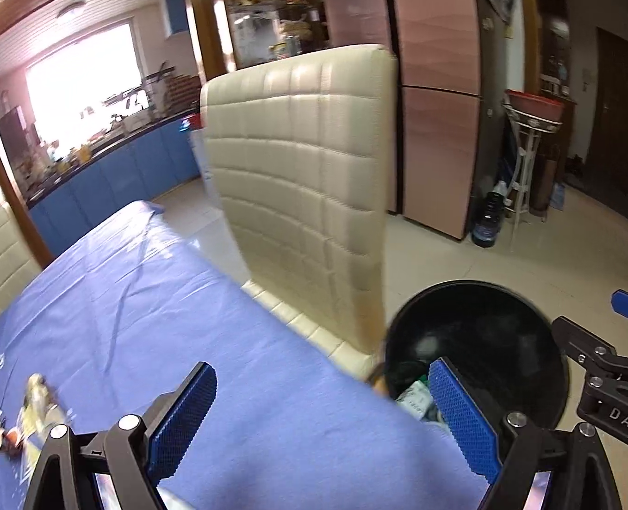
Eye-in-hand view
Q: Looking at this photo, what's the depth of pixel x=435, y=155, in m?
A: 1.23 metres
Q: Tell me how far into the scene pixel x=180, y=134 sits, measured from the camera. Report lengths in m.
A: 2.58 metres
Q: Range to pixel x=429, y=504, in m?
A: 0.10 metres
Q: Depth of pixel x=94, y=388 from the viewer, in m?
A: 0.18 metres
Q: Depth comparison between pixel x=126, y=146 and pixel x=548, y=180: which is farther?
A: pixel x=126, y=146
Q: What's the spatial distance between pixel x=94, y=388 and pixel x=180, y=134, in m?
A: 3.04 metres
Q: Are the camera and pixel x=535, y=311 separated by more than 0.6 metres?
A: nope
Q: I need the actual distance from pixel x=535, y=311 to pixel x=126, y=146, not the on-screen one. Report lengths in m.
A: 3.13 metres
